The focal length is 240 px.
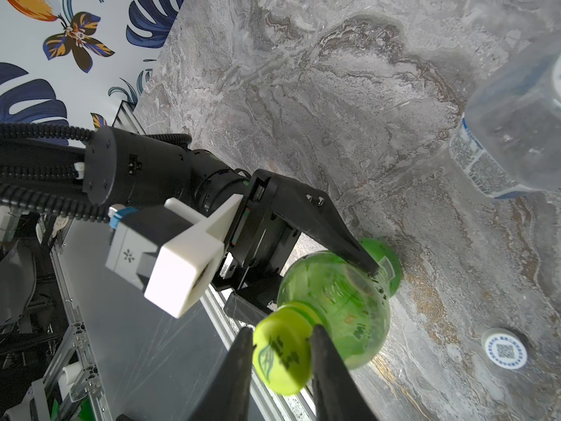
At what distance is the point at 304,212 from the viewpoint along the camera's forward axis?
0.527 feet

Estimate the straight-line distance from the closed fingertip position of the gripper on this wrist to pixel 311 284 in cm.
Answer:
4.4

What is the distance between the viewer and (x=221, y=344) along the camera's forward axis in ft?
1.313

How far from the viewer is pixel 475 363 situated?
0.237 m

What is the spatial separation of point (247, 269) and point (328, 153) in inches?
7.82

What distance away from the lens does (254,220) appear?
17.6 centimetres

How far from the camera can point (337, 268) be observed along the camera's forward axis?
0.143 m

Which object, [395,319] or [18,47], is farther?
[18,47]

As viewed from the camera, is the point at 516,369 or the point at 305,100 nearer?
the point at 516,369

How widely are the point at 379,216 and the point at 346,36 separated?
234mm

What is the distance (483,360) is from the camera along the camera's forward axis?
0.234 meters

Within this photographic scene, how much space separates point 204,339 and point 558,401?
439 millimetres

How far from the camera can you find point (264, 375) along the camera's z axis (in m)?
0.098

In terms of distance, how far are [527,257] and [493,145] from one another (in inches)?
6.59

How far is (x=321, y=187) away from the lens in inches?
12.87

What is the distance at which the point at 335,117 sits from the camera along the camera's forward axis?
1.056 feet

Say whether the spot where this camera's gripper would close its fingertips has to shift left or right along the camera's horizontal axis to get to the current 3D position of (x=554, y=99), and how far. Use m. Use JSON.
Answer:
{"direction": "right", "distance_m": 0.113}

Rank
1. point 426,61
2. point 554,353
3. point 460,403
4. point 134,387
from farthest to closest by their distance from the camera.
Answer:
point 134,387 → point 426,61 → point 460,403 → point 554,353

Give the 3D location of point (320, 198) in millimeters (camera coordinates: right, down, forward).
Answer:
(31, -9, 184)

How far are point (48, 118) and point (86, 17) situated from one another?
0.770 ft

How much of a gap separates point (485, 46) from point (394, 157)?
134mm

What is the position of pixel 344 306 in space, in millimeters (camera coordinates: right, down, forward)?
(35, 48, 129)

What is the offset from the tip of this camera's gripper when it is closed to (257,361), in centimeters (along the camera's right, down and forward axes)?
(-1.1, 1.0, 0.3)

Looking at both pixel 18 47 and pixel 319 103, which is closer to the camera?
pixel 319 103

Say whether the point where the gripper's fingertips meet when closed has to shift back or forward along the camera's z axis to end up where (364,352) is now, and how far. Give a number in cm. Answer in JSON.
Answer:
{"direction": "forward", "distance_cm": 3.3}

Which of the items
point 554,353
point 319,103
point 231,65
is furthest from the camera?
point 231,65

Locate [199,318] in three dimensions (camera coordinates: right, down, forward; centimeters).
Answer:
(-14.6, 18.1, 43.0)
